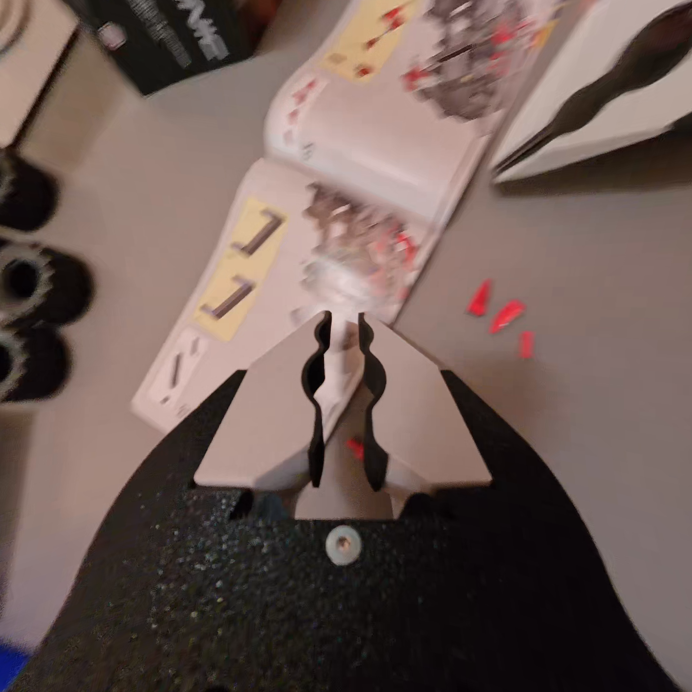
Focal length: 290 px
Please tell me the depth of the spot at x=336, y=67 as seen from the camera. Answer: That's 18.9 cm.
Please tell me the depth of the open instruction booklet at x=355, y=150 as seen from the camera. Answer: That's 17.5 cm.
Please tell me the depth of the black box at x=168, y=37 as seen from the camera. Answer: That's 18.8 cm.
